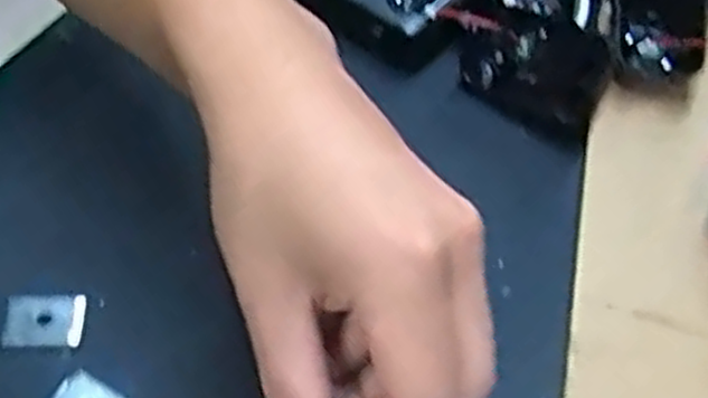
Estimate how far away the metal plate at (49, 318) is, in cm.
32.9
